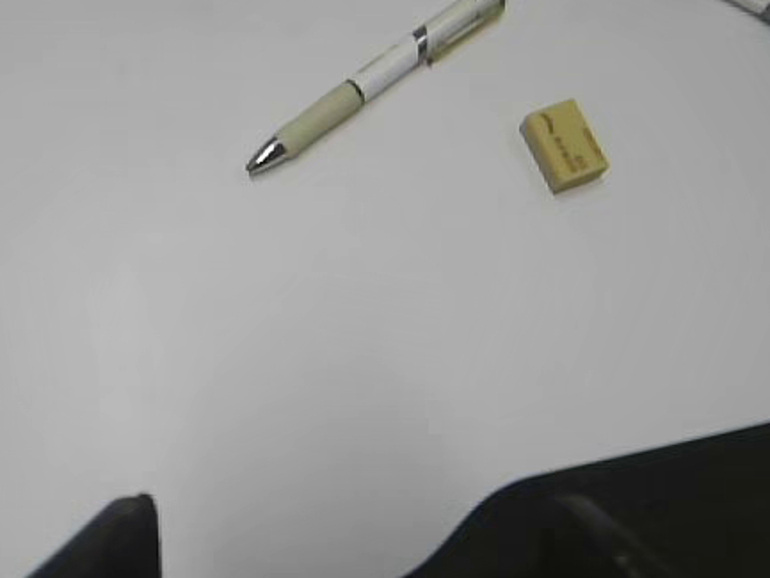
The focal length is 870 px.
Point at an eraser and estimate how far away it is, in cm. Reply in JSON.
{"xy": [562, 143], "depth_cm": 34.2}
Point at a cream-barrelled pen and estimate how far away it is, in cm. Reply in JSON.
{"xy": [482, 2], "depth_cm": 36.0}
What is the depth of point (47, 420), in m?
0.305
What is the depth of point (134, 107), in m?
0.343
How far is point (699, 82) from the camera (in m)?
0.366
